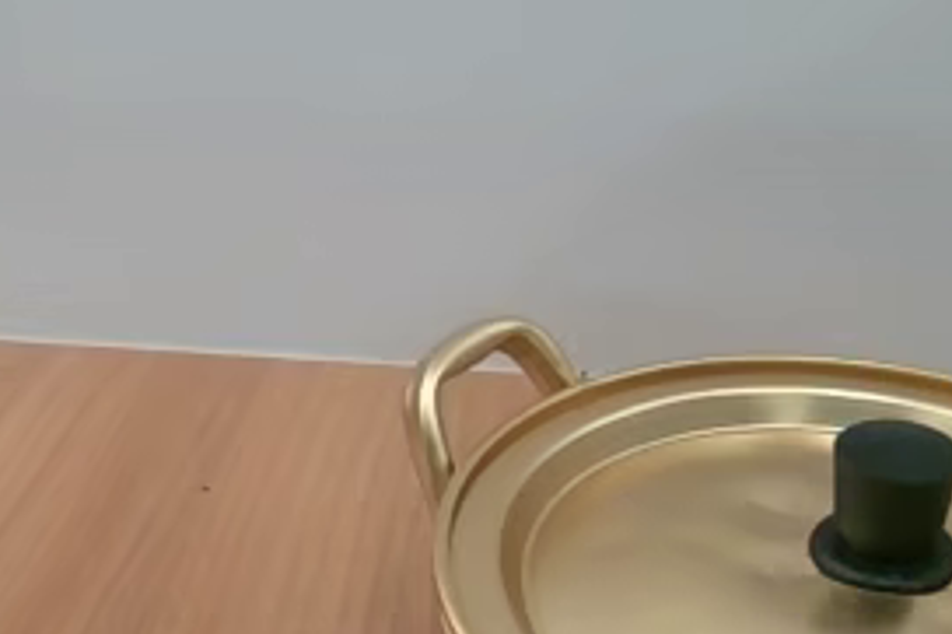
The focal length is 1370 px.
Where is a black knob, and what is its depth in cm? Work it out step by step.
Pixel: (883, 541)
Endpoints: (876, 591), (916, 425)
Apparent span = sqrt((916 - 876)**2 + (591 - 425)**2) = 171 px
Actual span ~ 3.2 cm
Distance from the camera = focal length * actual span / apparent span = 1370 * 3.2 / 171 = 25.6 cm
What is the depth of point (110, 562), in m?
0.399
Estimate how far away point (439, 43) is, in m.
0.439
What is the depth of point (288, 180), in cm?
47.4
